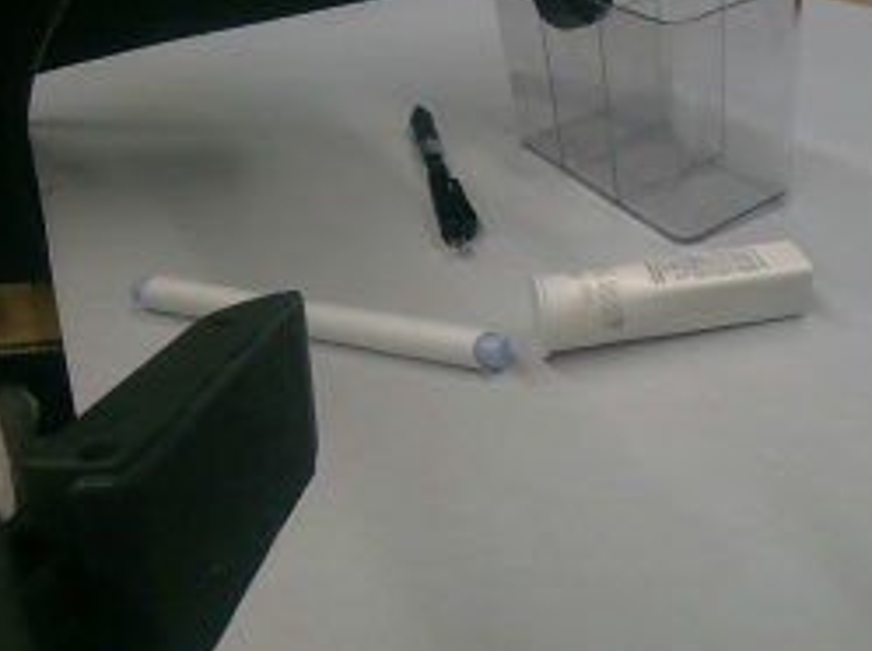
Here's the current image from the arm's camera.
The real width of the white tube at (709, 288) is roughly 2.2 centimeters.
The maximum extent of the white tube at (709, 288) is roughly 8.8 centimeters.
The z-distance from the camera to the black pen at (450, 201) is 31.5 centimeters.
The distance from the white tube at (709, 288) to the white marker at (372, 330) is 10.8 centimeters.
